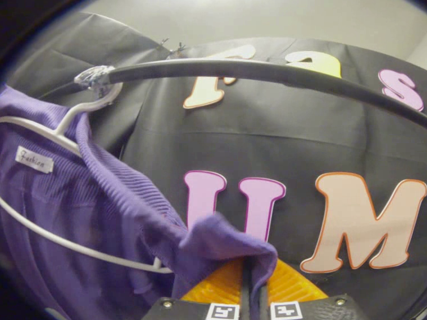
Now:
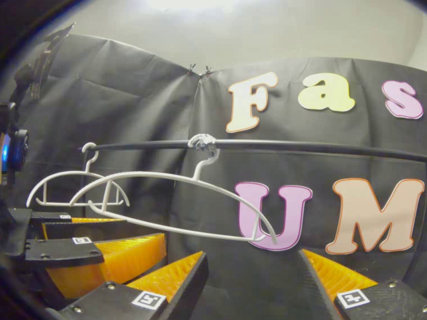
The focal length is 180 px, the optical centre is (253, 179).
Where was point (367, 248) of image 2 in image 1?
[354, 265]
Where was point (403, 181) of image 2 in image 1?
[405, 181]
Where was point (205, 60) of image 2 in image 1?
[180, 36]
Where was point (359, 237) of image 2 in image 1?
[346, 252]
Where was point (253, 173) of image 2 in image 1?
[208, 160]
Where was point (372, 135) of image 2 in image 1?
[368, 121]
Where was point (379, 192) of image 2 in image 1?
[375, 194]
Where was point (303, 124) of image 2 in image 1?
[280, 101]
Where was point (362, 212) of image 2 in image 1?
[353, 220]
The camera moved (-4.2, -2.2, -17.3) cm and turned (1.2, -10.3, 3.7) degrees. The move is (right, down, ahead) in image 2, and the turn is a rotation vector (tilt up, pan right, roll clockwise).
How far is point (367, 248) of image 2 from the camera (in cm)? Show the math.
Same point in image 1: (354, 265)
Lens distortion: too large to triangulate
Depth by eye ≈ 48.6 cm
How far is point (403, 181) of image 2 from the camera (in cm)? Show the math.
Same point in image 1: (405, 181)
Lens distortion: too large to triangulate
Depth by eye ≈ 45.7 cm
